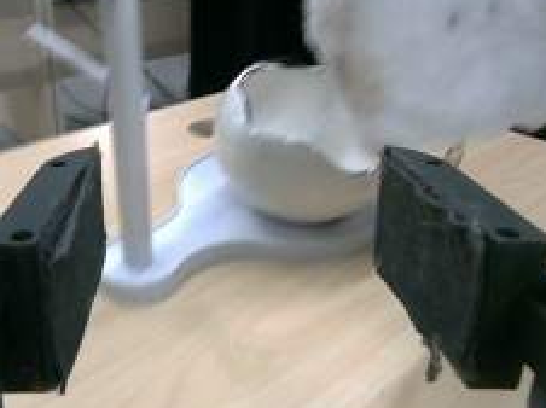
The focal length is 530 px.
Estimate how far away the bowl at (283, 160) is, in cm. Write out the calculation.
Real size ≈ 11.9 cm
Edge pixels: (247, 69), (332, 220)
Size in pixels = √((332 − 247)² + (220 − 69)²) = 173 px
Distance = focal length × real size ÷ size in pixels = 530 × 11.9 ÷ 173 = 36.5 cm
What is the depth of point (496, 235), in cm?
6.9
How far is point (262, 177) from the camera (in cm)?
34.8
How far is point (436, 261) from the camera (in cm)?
8.0
